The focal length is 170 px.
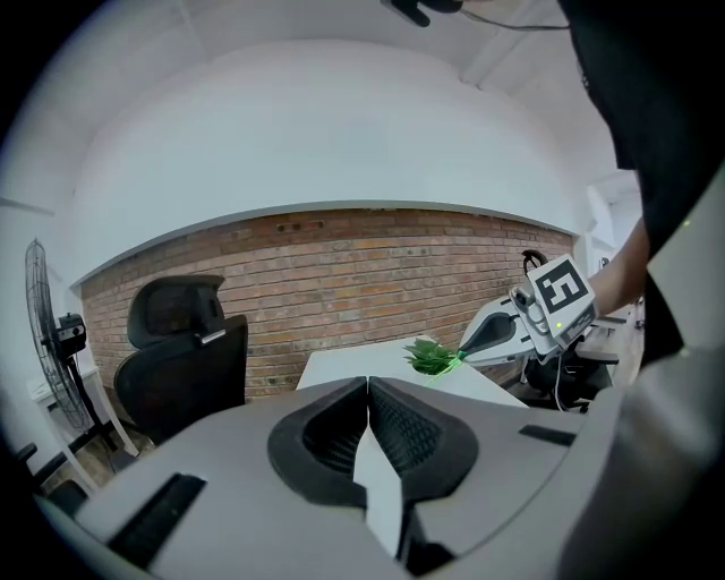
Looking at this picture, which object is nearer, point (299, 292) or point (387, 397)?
point (387, 397)

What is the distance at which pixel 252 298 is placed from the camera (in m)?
0.763

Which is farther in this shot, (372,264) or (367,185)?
(372,264)

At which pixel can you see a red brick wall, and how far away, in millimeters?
(339, 278), 838 millimeters

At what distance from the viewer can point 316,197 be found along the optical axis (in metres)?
0.669

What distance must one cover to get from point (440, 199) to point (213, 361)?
1136 millimetres

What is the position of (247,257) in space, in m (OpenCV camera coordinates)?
(-0.580, -0.165, 0.748)

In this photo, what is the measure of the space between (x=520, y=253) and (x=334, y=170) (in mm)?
1463

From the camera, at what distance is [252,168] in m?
0.605

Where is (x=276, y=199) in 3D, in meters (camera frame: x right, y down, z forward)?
(-0.376, -0.393, 0.641)

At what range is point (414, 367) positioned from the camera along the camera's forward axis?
408 mm

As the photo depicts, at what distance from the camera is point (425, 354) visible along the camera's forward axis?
1.388 feet

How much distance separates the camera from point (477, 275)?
99.8 centimetres

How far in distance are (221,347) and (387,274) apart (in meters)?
0.775

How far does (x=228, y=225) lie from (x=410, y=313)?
1.081 metres

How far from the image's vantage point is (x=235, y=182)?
1.962 ft

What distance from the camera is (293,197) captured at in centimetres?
65.3

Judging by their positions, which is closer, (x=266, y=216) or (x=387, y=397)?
(x=387, y=397)
